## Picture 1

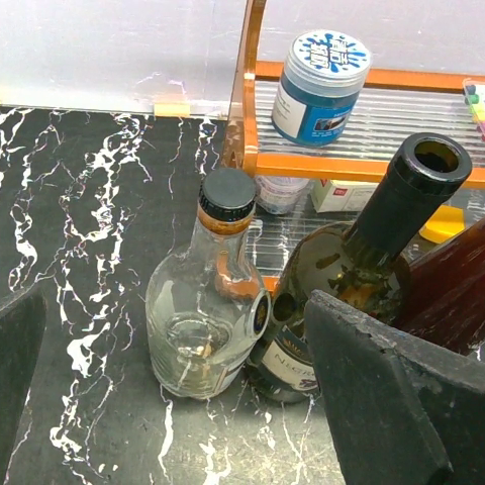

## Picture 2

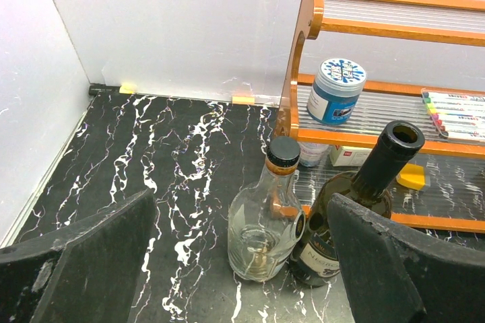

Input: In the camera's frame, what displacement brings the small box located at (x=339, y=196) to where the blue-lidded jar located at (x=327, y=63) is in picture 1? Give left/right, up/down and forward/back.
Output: 2.6 in left, 3.3 in up, 6.0 in back.
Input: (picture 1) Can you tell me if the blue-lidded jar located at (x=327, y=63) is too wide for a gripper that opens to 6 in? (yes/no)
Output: No.
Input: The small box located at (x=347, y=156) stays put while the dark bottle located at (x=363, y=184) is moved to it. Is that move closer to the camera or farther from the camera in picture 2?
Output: Farther.
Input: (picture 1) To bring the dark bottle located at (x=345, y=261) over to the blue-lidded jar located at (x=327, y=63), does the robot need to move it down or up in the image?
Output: Up.
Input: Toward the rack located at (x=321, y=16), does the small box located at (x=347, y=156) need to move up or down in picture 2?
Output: Up.
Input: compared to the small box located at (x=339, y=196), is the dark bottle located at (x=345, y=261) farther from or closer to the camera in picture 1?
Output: Closer.
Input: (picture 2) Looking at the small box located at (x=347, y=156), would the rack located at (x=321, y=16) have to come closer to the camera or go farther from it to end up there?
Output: Farther.
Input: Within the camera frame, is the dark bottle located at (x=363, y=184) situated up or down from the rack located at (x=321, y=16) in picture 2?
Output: Down.
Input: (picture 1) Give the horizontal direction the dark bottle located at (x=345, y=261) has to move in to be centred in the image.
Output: Left.
